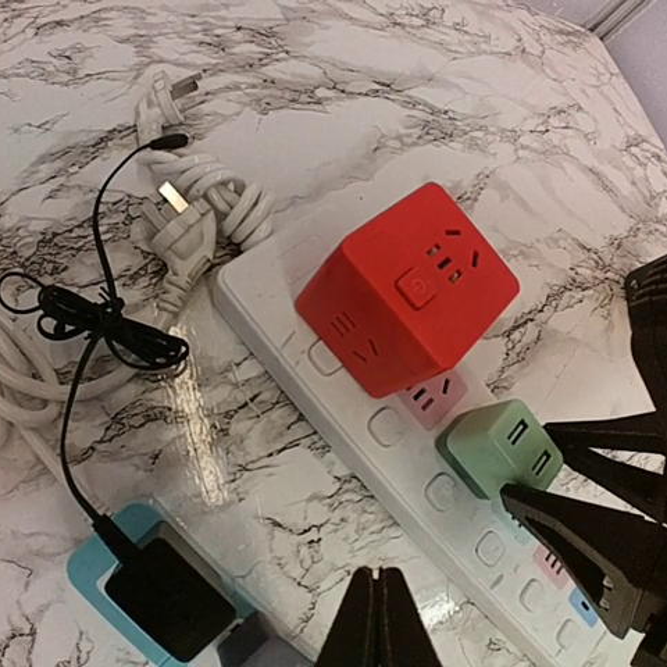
Would you say the red cube adapter is narrower than 6.2 centimetres?
Answer: no
In image coordinates, must the red cube adapter move up or down to reach the plug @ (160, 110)?
Answer: up
Keeping the plug where it is, which way must the red cube adapter be moved to reach it, right or left?
Answer: left
